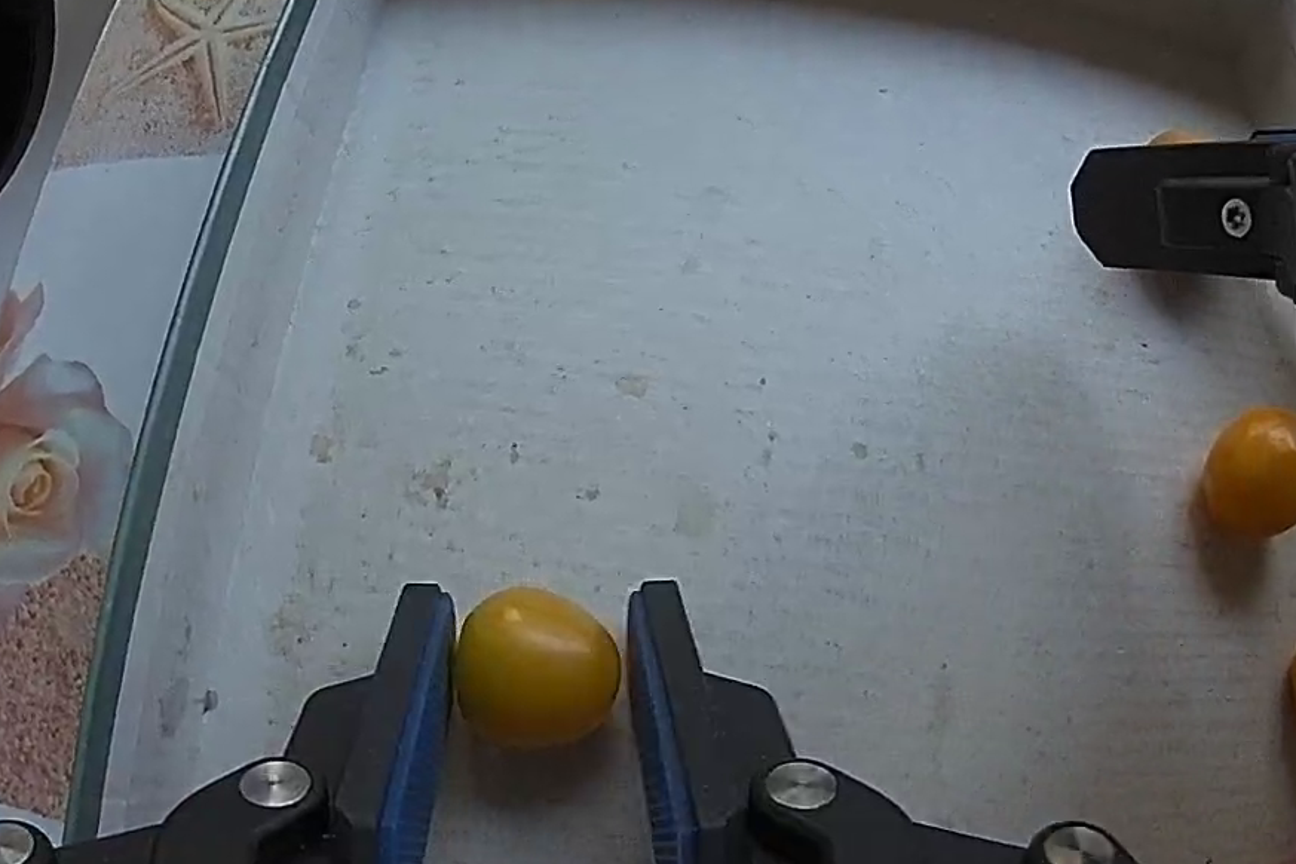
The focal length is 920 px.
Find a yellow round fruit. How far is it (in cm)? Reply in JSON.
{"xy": [536, 670], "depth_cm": 11.0}
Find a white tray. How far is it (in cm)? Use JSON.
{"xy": [636, 235], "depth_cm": 15.5}
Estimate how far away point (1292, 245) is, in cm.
9.1
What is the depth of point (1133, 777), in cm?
11.5
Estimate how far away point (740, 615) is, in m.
0.130
